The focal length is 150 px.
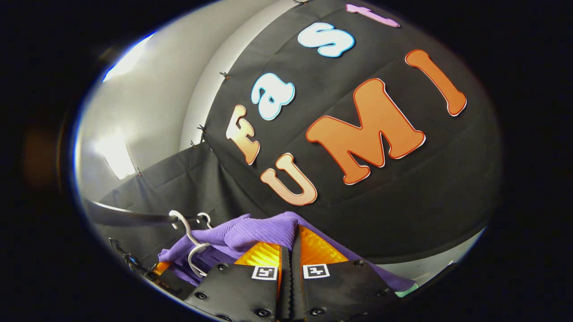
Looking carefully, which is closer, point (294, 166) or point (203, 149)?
point (294, 166)

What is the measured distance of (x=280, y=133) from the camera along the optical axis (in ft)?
2.145

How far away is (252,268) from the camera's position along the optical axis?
63mm

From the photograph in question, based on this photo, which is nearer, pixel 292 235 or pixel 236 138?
pixel 292 235

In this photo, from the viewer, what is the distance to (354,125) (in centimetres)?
45.5

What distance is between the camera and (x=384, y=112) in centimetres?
37.2

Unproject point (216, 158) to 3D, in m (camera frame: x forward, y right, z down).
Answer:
(1.110, -0.600, -0.054)

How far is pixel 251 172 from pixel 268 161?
0.617 feet

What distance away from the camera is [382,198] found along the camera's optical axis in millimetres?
491

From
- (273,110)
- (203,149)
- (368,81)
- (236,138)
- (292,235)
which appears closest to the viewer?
(292,235)

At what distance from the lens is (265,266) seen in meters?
0.065

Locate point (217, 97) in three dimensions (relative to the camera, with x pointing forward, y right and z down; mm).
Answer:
(881, -533, -580)

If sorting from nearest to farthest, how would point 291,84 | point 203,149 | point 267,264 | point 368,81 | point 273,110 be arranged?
point 267,264 < point 368,81 < point 291,84 < point 273,110 < point 203,149

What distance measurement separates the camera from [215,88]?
93.3 centimetres

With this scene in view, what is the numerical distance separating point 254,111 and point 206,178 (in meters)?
0.774

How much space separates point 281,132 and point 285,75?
311 millimetres

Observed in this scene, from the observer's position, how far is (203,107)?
1120 mm

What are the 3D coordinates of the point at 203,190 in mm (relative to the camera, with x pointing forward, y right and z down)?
(1003, -683, 241)

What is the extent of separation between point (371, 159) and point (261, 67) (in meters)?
0.736

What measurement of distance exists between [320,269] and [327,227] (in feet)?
2.591

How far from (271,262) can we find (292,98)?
62.8cm

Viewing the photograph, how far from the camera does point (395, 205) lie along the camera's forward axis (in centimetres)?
46.4

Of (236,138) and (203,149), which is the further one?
(203,149)
